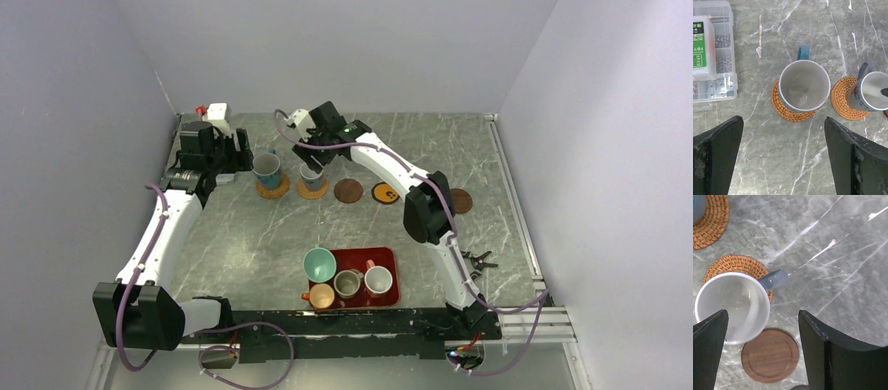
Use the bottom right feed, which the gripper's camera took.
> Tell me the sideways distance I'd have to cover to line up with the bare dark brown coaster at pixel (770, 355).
7 mm right
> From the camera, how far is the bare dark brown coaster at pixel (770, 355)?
272 mm
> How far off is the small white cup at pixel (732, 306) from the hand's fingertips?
119 mm
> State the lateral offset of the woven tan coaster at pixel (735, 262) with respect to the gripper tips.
43 mm left
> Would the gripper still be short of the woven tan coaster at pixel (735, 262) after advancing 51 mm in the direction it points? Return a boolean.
true
